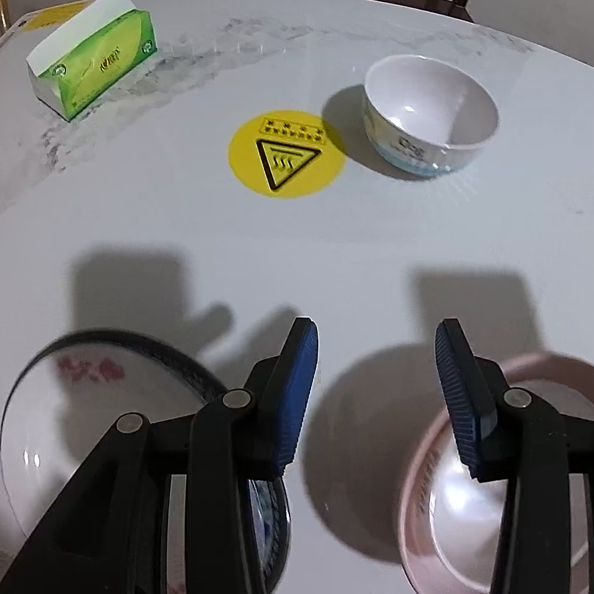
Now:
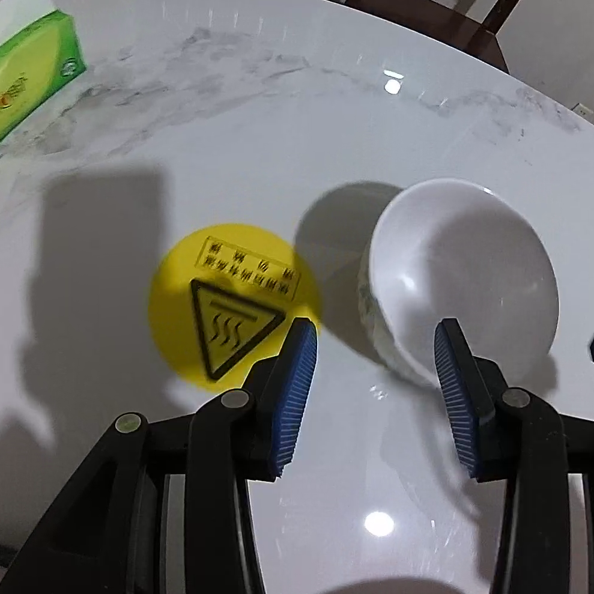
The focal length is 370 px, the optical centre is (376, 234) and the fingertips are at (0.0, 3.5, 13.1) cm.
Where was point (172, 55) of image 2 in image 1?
[218, 35]
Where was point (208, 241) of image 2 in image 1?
[265, 120]
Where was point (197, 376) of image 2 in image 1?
[264, 189]
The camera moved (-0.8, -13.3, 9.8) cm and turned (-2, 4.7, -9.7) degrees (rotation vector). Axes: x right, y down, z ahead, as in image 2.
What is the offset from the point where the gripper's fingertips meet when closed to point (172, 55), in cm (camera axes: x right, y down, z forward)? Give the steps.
Match in image 1: (218, 35)
Lens distortion: too large to triangulate
Depth ≈ 24.0 cm
Right of the camera ≈ -16.5 cm
Down from the camera ≈ -14.4 cm
Offset = (right, down, depth) - fingertips = (-16.5, -14.4, 24.0) - (0.0, 3.5, 13.1) = (-16.5, -17.9, 10.9) cm
Is that point where the fingertips would close? no
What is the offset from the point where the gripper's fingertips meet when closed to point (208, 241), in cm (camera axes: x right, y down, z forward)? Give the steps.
Match in image 1: (265, 120)
Lens distortion: too large to triangulate
Depth ≈ 19.8 cm
Right of the camera ≈ -9.7 cm
Down from the camera ≈ 0.4 cm
Offset = (right, down, depth) - fingertips = (-9.7, 0.4, 19.8) - (0.0, 3.5, 13.1) = (-9.7, -3.1, 6.7) cm
Is that point where the fingertips would close? no
